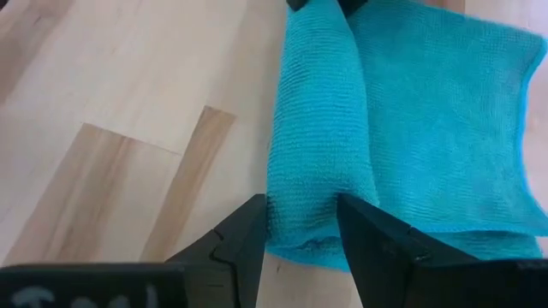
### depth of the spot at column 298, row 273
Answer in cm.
11.9 cm

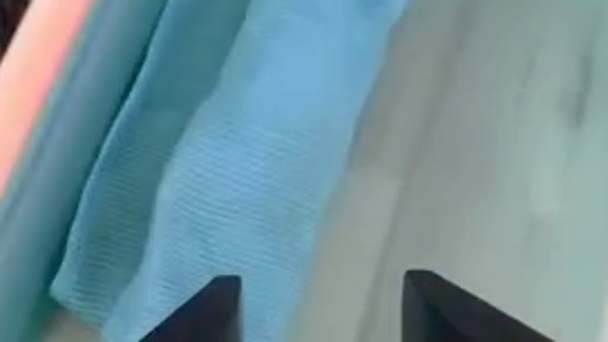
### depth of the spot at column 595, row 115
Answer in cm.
25.9 cm

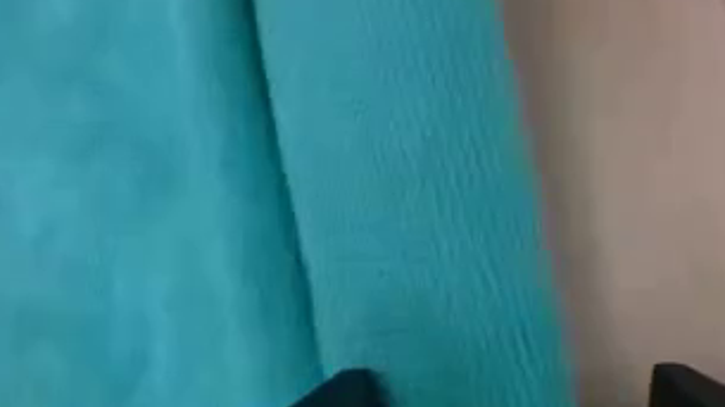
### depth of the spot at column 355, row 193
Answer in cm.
11.3 cm

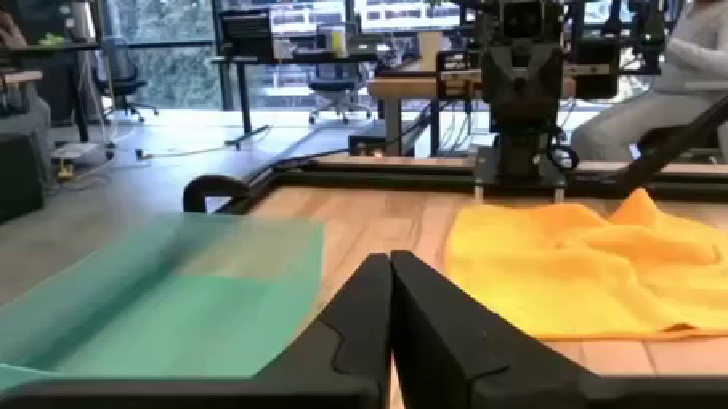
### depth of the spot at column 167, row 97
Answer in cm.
392.7 cm

